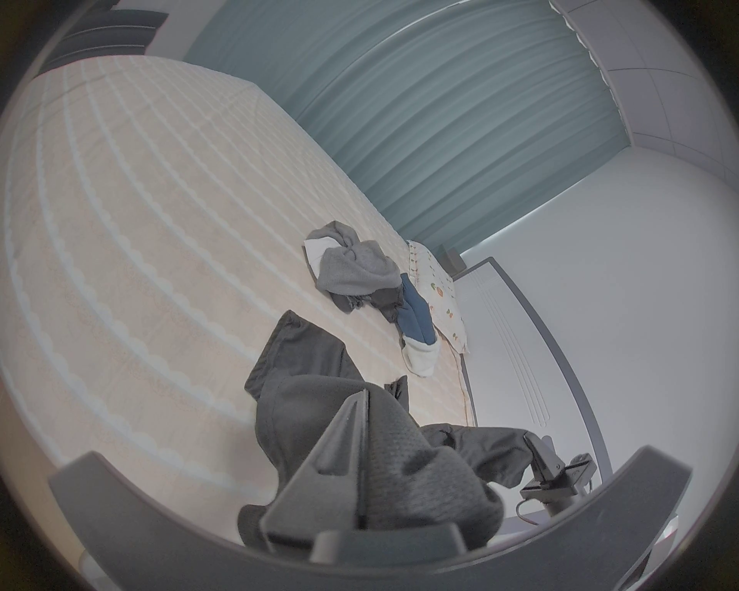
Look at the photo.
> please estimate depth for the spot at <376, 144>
roughly 123.0 cm
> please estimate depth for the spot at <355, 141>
roughly 122.7 cm
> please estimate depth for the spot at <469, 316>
roughly 108.4 cm
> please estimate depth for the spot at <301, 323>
roughly 31.0 cm
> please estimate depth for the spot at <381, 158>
roughly 128.6 cm
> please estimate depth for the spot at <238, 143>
roughly 40.6 cm
